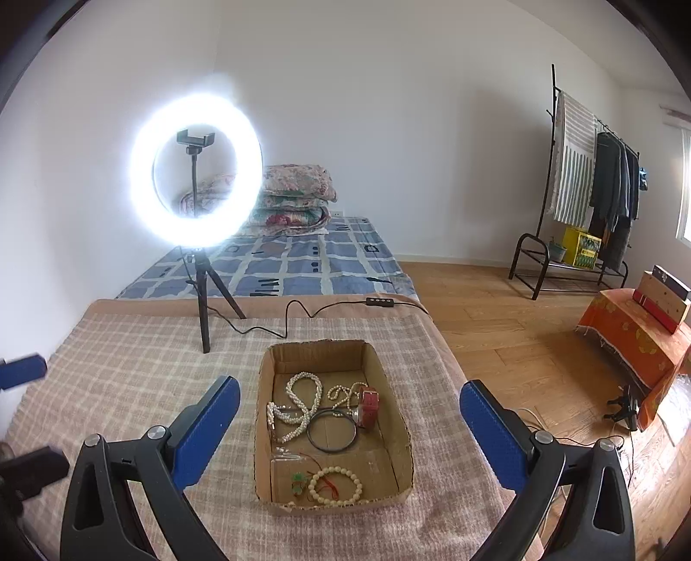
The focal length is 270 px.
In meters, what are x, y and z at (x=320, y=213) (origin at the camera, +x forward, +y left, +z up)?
(1.179, 0.124, 0.398)

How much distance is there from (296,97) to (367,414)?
1.69m

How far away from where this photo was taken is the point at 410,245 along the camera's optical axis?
1.80 metres

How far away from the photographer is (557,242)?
1.55m

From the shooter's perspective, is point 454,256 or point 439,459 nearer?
point 439,459

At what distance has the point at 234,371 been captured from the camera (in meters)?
0.43

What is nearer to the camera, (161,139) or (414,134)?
(161,139)

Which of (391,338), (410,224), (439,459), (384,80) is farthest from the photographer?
(410,224)

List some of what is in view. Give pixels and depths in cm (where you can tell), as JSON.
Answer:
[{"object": "black ring", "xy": [333, 431]}, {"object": "checked blanket", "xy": [129, 366], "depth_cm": 39.4}, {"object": "bead bracelet", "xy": [334, 485]}, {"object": "cardboard box", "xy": [385, 426], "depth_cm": 33.5}]

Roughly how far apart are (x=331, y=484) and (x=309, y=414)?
0.11 metres

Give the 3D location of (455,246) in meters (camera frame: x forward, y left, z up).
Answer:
(1.822, -0.794, 0.395)

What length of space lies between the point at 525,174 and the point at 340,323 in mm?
1951

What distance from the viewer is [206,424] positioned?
0.08 m

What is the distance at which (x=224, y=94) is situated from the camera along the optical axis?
115.9 cm

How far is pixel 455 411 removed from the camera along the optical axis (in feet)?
1.20

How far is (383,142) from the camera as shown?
4.707 feet

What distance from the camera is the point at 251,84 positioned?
1161mm

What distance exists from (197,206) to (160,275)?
58.9cm
